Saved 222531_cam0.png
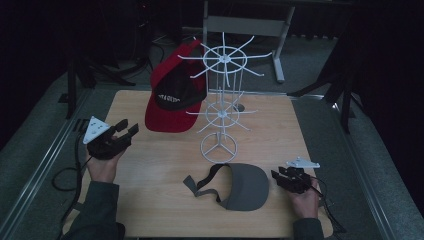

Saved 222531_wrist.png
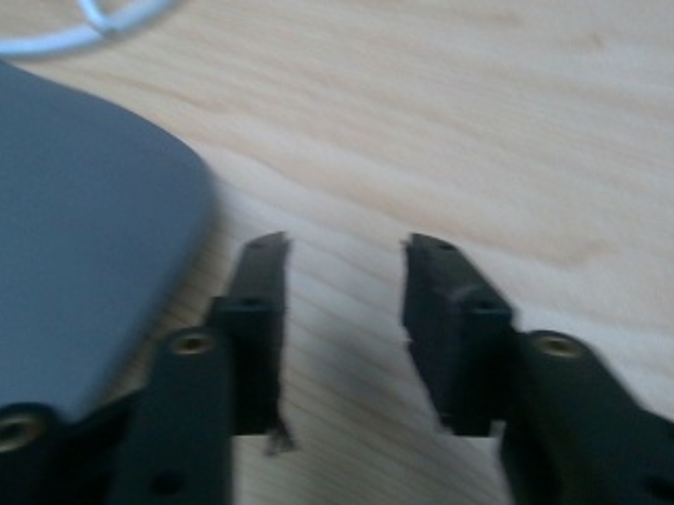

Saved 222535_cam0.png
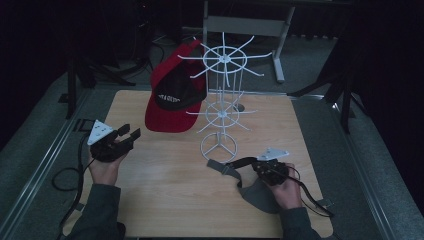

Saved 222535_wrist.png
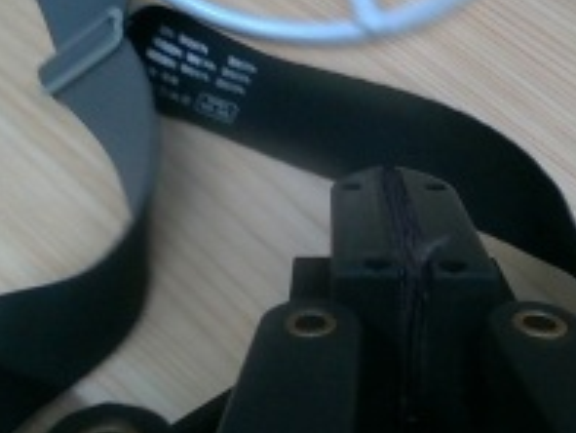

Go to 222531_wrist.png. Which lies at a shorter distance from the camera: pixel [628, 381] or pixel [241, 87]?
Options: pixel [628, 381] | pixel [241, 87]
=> pixel [628, 381]
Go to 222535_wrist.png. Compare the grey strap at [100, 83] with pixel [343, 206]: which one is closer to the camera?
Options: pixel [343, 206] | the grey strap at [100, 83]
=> pixel [343, 206]
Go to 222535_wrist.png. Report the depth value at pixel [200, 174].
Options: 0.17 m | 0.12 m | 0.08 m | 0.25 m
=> 0.17 m
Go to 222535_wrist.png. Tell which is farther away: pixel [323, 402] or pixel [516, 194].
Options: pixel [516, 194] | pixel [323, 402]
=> pixel [516, 194]
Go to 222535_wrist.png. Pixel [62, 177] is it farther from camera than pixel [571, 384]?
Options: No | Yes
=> Yes
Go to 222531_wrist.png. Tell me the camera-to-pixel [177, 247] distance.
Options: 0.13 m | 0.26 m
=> 0.13 m
